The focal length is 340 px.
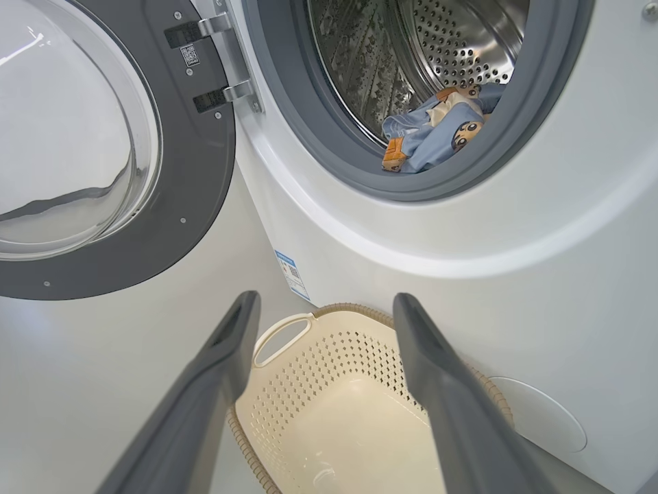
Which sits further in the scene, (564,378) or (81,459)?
(81,459)

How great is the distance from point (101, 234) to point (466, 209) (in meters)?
0.430

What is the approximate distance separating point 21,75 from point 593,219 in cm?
50.1

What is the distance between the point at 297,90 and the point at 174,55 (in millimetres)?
142

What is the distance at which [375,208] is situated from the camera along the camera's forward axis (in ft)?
1.213

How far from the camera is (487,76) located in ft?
1.592

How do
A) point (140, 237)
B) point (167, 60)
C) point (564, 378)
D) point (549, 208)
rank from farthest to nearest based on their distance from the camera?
point (140, 237)
point (167, 60)
point (564, 378)
point (549, 208)

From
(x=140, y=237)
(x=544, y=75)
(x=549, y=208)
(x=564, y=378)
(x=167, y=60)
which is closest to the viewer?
(x=544, y=75)

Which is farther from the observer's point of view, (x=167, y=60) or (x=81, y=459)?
(x=81, y=459)

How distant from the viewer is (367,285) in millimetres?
439

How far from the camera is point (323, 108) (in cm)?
40.7

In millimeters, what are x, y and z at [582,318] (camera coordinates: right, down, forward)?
(178, 50, 236)

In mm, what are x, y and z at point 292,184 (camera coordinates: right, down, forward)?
(-51, -86, 459)

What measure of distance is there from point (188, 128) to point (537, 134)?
1.190ft

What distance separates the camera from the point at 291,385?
456mm

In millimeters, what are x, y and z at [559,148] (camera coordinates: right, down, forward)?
(143, -61, 207)

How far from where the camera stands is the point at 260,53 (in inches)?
14.53

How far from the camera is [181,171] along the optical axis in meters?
0.416

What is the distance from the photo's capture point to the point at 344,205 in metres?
0.408

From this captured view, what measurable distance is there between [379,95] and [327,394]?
454 mm

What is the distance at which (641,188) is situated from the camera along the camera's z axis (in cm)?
17.4

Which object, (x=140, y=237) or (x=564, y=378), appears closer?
(x=564, y=378)

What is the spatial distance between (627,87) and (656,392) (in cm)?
20.1
